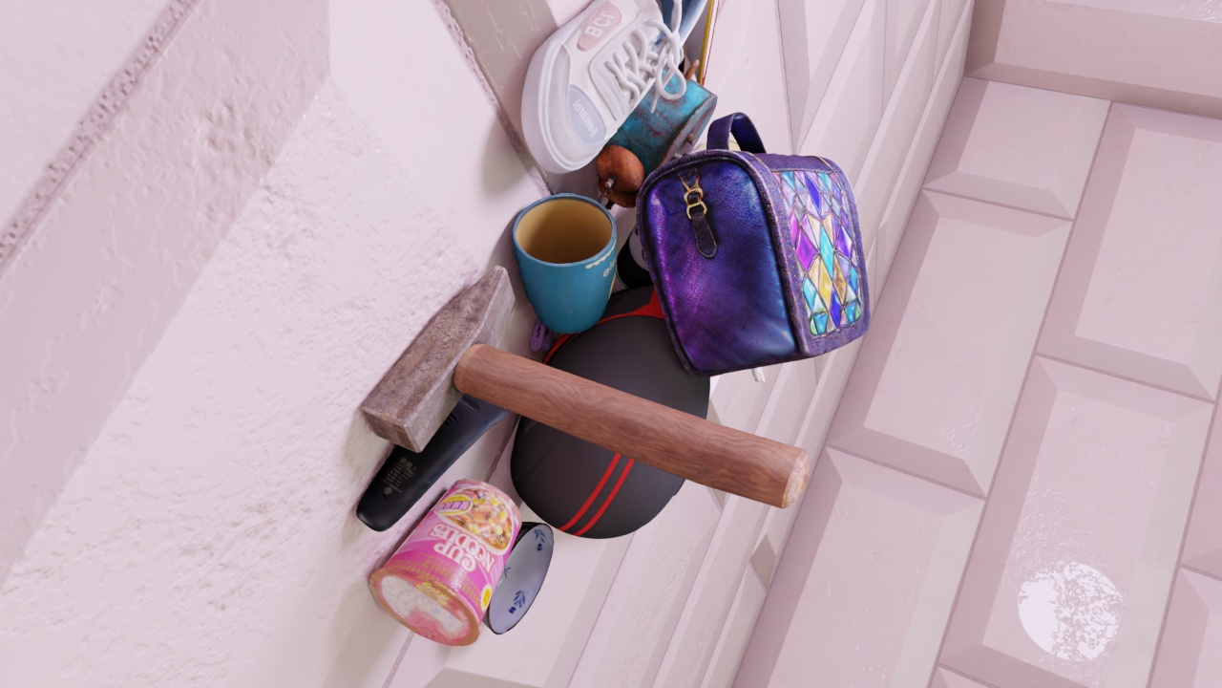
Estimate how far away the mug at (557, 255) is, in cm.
76.1
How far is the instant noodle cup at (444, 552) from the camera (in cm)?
72.1
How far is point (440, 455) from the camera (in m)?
0.656
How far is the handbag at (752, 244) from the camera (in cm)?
77.5
